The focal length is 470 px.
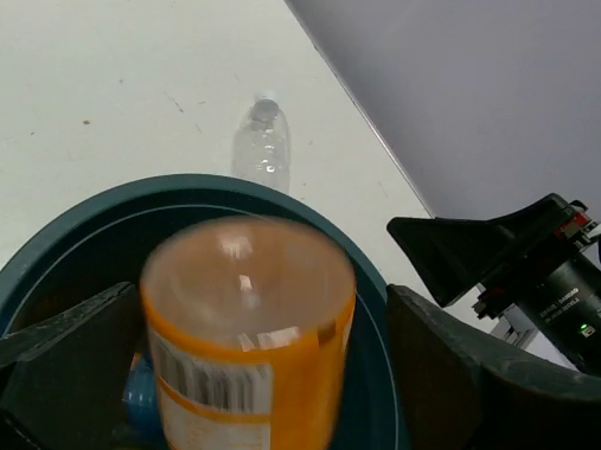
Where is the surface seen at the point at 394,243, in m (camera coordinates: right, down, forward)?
(0.129, 0.026, 0.650)

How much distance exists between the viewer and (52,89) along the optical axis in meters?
0.484

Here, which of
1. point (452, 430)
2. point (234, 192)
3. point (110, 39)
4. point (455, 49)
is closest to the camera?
point (452, 430)

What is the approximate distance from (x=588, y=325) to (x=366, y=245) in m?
0.340

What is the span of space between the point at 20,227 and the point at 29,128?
0.108 m

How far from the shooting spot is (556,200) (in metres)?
0.286

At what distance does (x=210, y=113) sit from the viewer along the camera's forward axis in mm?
578

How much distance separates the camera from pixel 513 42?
0.600 metres

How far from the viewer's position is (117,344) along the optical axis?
12.8cm

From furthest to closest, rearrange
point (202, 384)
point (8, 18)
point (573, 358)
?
point (8, 18) > point (573, 358) > point (202, 384)

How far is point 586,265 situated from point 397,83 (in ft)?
1.613

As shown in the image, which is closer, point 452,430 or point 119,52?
point 452,430

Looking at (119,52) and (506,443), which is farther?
(119,52)

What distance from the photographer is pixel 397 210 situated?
0.680 meters

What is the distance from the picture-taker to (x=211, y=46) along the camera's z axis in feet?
2.046

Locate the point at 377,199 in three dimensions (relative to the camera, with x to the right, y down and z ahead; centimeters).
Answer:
(10.9, -3.6, 66.8)

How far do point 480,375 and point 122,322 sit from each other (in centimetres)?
9.7

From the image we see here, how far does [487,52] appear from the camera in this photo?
625mm

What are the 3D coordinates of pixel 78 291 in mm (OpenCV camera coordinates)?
(-115, 35, 235)

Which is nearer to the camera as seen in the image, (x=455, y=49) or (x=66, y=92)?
(x=66, y=92)

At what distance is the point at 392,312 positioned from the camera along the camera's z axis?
0.142 m

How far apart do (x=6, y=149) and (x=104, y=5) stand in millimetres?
237
